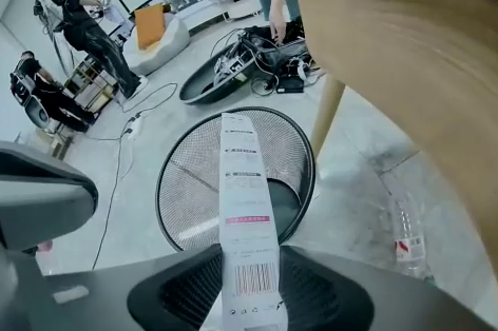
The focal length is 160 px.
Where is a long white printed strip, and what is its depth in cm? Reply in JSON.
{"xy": [251, 300], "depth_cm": 8.9}
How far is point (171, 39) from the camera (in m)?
1.39
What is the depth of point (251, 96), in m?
0.68
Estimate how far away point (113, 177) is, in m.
0.79
